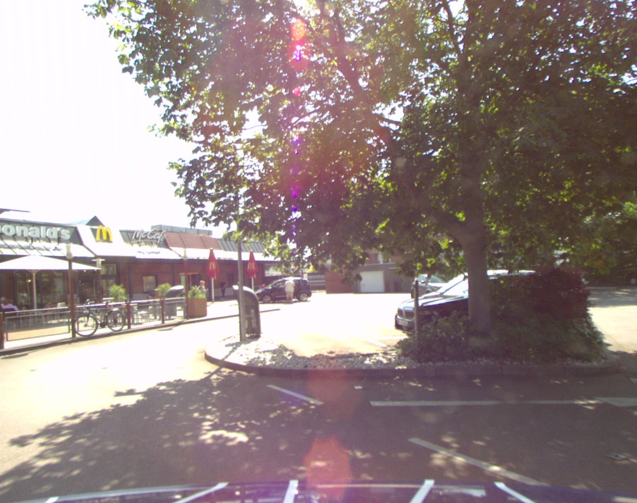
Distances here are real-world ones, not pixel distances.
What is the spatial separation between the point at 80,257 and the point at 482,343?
68.9ft

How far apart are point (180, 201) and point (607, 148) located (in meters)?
6.77

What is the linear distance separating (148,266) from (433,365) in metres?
24.4

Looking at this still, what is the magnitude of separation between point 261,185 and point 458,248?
4.11 m

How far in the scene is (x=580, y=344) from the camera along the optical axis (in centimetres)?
751

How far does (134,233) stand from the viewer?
25595 mm

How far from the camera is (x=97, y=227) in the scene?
24.3m

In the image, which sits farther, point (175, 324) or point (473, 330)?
point (175, 324)

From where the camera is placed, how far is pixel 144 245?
87.4 feet

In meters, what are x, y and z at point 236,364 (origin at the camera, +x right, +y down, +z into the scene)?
(-1.72, 2.34, 8.05)

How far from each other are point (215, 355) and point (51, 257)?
51.4ft

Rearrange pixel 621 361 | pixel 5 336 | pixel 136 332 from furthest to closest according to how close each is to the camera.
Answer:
1. pixel 136 332
2. pixel 5 336
3. pixel 621 361

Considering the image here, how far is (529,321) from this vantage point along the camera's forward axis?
319 inches

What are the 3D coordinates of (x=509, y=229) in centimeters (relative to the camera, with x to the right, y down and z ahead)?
(398, -42, 877)

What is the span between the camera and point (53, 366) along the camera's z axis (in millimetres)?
8681

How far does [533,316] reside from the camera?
8.86 m

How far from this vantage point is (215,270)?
27584 mm

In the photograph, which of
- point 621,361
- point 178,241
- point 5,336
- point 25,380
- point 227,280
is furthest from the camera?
point 227,280

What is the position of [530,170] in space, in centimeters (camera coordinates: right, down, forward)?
(416, -158, 839)

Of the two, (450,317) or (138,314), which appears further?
(138,314)

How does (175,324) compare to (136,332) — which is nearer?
(136,332)

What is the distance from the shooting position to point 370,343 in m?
11.0

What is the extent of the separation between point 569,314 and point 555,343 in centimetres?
123
